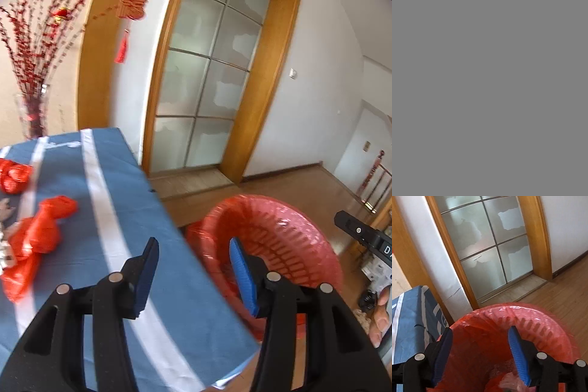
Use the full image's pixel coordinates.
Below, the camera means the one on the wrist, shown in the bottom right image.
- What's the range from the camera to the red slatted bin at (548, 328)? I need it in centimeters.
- That's 26cm.
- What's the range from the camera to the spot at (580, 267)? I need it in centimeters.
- That's 165cm.
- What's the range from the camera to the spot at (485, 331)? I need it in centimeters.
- That's 33cm.
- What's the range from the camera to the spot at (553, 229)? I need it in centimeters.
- That's 132cm.
